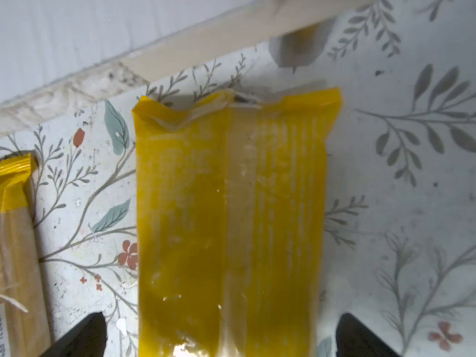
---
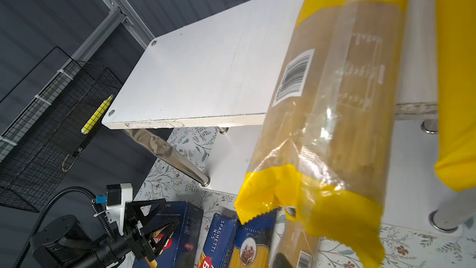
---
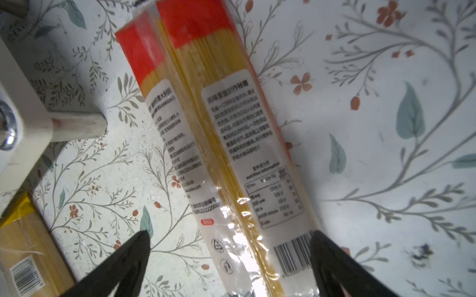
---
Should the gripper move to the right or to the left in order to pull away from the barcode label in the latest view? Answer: Left
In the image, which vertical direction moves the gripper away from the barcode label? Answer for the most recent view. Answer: Up
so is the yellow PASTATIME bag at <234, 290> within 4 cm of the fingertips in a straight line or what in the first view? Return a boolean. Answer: True
